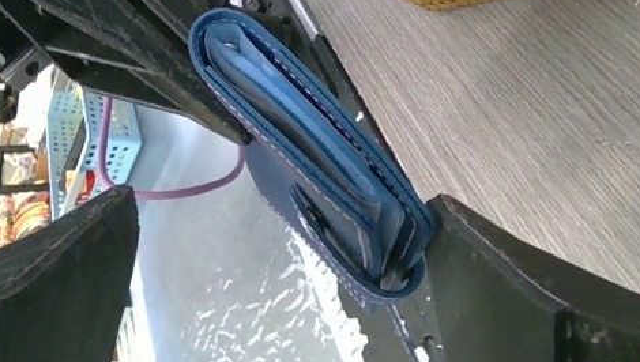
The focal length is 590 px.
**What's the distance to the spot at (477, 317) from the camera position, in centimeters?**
Close to 9.7 centimeters.

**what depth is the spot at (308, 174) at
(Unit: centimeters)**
Around 14.1 centimeters.

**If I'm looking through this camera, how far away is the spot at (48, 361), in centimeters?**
Roughly 8.4 centimeters from the viewpoint.

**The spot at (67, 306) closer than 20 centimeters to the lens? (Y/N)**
Y

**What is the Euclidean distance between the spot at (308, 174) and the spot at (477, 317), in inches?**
Roughly 2.2 inches in a straight line.

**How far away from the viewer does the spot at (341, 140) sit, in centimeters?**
Its depth is about 13.7 centimeters.

